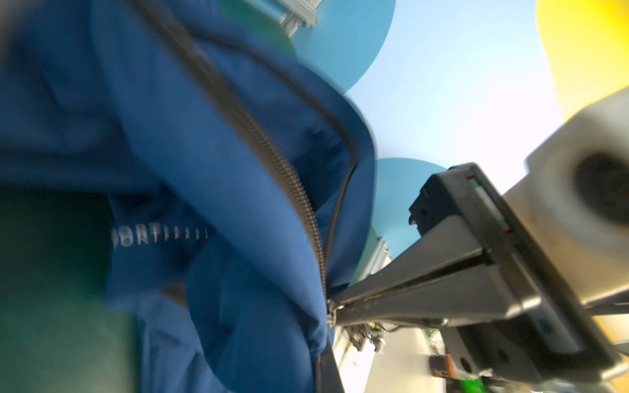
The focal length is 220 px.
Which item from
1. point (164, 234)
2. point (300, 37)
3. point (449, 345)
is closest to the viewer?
point (449, 345)

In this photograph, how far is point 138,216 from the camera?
18.6cm

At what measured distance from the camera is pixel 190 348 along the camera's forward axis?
20.2 centimetres

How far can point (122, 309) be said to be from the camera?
186 mm

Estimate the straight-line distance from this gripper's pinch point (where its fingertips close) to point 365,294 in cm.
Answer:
3.9

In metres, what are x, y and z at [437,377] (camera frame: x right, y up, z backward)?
(0.453, -0.523, -0.774)

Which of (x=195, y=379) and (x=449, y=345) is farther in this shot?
(x=195, y=379)

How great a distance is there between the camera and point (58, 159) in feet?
0.51

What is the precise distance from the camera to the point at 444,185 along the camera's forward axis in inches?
5.17

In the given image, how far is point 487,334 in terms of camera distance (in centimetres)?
11.5

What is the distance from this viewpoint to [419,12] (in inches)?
22.04

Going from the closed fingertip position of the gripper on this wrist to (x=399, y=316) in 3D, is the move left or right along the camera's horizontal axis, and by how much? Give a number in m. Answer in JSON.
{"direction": "right", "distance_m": 0.045}

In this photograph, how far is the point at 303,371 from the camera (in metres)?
0.08

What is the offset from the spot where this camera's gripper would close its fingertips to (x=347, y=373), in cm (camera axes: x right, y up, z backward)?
(7.6, -23.1, -33.3)

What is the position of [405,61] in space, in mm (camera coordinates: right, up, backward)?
(264, 401, -604)

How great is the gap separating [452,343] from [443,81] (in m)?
0.66

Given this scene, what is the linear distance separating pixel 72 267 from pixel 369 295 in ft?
0.77

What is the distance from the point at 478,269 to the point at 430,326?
0.114 feet

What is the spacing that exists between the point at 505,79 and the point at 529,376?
677 millimetres

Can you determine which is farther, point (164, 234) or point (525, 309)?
point (164, 234)

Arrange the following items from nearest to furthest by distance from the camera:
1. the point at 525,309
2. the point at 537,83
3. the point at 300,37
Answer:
1. the point at 525,309
2. the point at 537,83
3. the point at 300,37

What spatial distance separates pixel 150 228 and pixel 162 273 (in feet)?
0.12

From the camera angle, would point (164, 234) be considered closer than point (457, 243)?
No

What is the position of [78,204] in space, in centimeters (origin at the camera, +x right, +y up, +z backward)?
(-19.8, 1.1, -18.8)

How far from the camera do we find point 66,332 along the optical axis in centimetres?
17.1

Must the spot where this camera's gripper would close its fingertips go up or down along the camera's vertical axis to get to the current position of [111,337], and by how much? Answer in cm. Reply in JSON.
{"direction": "down", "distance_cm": 4.4}

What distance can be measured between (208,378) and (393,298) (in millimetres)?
194
